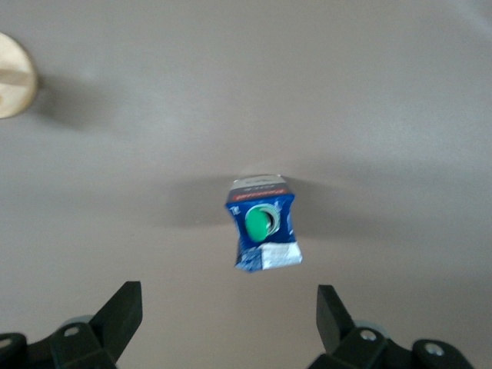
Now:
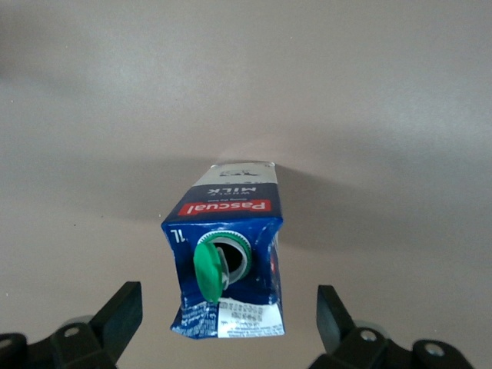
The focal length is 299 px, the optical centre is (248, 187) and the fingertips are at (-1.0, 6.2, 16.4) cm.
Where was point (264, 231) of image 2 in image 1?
[285, 202]
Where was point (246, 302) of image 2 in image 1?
[279, 243]
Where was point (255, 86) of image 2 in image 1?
[262, 122]
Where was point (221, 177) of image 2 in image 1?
[247, 183]
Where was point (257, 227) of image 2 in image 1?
[280, 201]
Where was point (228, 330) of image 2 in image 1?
[269, 263]
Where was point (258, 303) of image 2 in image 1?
[285, 244]
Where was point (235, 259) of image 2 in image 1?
[270, 219]
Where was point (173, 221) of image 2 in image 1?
[230, 203]
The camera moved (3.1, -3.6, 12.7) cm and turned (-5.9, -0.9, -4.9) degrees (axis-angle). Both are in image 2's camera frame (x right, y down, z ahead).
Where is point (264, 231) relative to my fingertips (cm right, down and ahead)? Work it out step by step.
Match in image 1: (285, 202)
Lens distortion: small
Without the rotation = (285, 202) rotated by (5.9, 0.9, 4.9) degrees = (290, 175)
Parallax in y = 175 - 231 = -56 px
Pixels from centre = 175 - 187 = -12 px
Depth = (focal length · move down - pixels from centre · move ahead) / parallax = (299 · (-3.6) - (-12) · 12.7) / (-56) = (-1076.4 - (-152.4)) / (-56) = -924 / (-56) = 16.5 cm
Right of the camera = (x - centre x) · depth / focal length = (264 - 248) · 16.5 / 299 = 0.9 cm
Down from the camera = (y - centre y) · depth / focal length = (231 - 187) · 16.5 / 299 = 2.4 cm
From the fingertips = (right, down, depth) - fingertips = (0.9, 2.4, 16.5) - (-1.0, 6.2, 16.4) = (1.9, -3.8, 0.1) cm
Between the fingers? no
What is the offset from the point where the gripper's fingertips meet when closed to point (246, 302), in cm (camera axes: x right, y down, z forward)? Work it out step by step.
Match in image 1: (279, 243)
Lens distortion: small
Without the rotation = (279, 243) rotated by (5.9, 0.9, 4.9) degrees = (280, 214)
Parallax in y = 214 - 302 = -88 px
Pixels from centre = 214 - 187 = 27 px
Depth = (focal length · move down - pixels from centre · move ahead) / parallax = (299 · (-3.6) - 27 · 12.7) / (-88) = (-1076.4 - 342.9) / (-88) = -1419.3 / (-88) = 16.1 cm
Right of the camera = (x - centre x) · depth / focal length = (246 - 248) · 16.1 / 299 = -0.1 cm
Down from the camera = (y - centre y) · depth / focal length = (302 - 187) · 16.1 / 299 = 6.2 cm
From the fingertips = (right, down, depth) - fingertips = (-0.1, 6.2, 16.1) - (-1.0, 6.2, 16.4) = (0.9, 0.0, -0.3) cm
Between the fingers? yes
